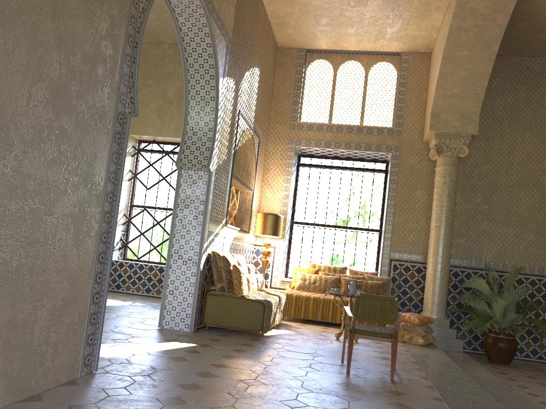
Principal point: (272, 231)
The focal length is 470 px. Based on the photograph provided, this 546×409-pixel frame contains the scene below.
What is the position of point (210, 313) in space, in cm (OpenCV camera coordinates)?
(-122, 164, 931)

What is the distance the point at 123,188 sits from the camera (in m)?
14.9

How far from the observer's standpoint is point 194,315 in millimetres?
8956

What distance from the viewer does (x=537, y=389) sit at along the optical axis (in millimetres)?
9173

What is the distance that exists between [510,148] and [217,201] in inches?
335

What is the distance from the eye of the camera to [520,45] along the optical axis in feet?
41.4

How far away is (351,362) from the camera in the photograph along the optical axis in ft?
25.6

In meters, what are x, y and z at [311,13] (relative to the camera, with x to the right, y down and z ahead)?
(0.98, -5.62, 12.17)

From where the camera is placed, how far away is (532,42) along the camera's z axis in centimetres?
1239

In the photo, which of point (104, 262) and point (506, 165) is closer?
point (104, 262)

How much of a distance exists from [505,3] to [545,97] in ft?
13.5

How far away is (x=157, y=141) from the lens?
15.4 metres

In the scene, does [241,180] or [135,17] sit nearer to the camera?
[135,17]

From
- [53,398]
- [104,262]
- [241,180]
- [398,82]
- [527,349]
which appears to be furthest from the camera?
[398,82]

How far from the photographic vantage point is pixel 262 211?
1404 centimetres

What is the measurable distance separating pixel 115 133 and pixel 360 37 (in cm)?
972

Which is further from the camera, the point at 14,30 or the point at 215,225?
the point at 215,225

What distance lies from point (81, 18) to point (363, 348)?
24.5ft

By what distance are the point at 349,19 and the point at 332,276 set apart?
6.81 m

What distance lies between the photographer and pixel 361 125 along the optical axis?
1373 cm

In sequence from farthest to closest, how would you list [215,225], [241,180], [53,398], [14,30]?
1. [241,180]
2. [215,225]
3. [53,398]
4. [14,30]

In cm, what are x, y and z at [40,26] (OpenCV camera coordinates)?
(-202, -178, 410)

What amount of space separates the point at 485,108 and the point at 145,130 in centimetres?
1009
